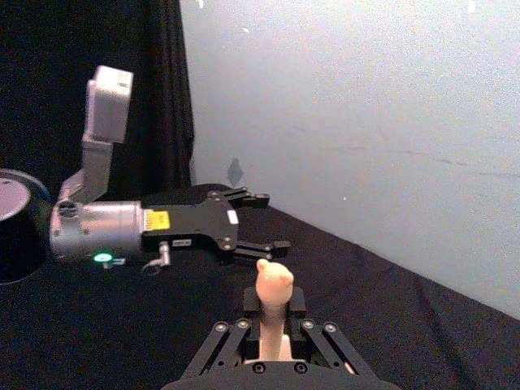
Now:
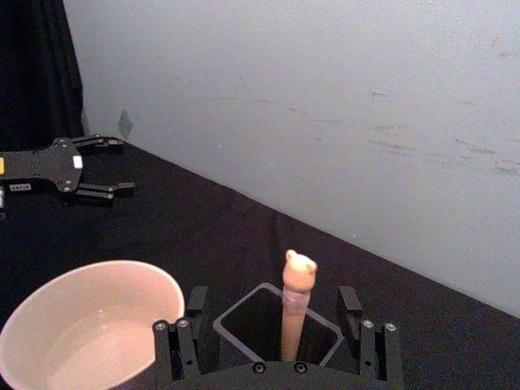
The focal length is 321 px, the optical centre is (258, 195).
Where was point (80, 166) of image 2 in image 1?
[235, 221]
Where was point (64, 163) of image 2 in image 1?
[221, 218]
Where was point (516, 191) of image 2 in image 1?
out of view
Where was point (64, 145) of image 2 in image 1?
[217, 199]
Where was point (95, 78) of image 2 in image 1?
[208, 128]
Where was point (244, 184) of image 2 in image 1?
[373, 240]
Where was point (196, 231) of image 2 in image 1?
[332, 294]
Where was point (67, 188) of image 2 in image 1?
[227, 246]
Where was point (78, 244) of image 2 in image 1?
[212, 300]
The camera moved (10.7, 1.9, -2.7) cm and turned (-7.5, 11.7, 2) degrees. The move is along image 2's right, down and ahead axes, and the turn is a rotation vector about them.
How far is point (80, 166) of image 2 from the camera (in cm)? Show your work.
Match in image 1: (235, 221)
Lens distortion: small
Corrected for the turn = (235, 221) rotated by (7.5, -11.7, -2) degrees = (167, 181)
Parallax in x = 167 - 80 = 87 px
Pixels from centre = 167 - 258 = -91 px
Depth = (focal length × move right - pixels from centre × move ahead) / parallax = (321 × 10.7 - (-91) × (-2.7)) / 87 = (3434.7 - 245.7) / 87 = 3189 / 87 = 36.7 cm
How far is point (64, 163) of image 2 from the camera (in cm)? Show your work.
Match in image 1: (221, 218)
Lens distortion: small
Corrected for the turn = (221, 218) rotated by (7.5, -11.7, -2) degrees = (152, 178)
Parallax in x = 152 - 64 = 88 px
Pixels from centre = 152 - 258 = -106 px
Depth = (focal length × move right - pixels from centre × move ahead) / parallax = (321 × 10.7 - (-106) × (-2.7)) / 88 = (3434.7 - 286.2) / 88 = 3148.5 / 88 = 35.8 cm
